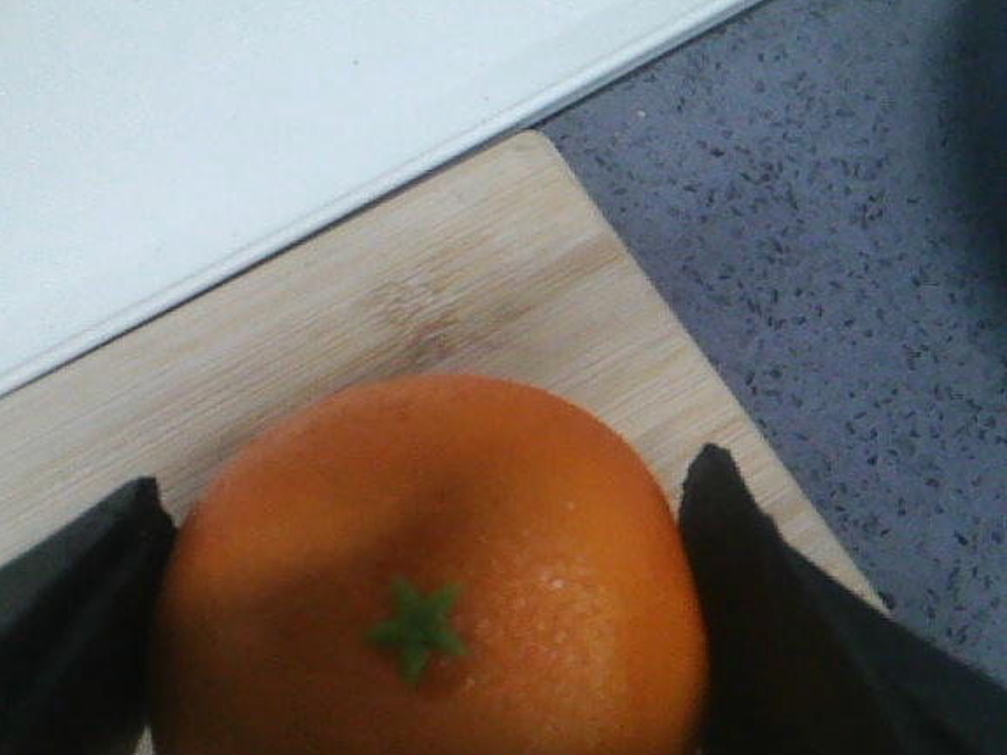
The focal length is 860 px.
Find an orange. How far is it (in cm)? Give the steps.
Pixel: (471, 503)
Endpoints: (160, 599), (696, 599)
Size in pixels = 696 - 160 = 536 px
Actual size ~ 6.1 cm
Depth = focal length * actual size / size in pixels = 860 * 6.1 / 536 = 9.8 cm
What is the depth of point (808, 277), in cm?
18.4
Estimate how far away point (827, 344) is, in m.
0.179
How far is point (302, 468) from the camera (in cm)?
9.6
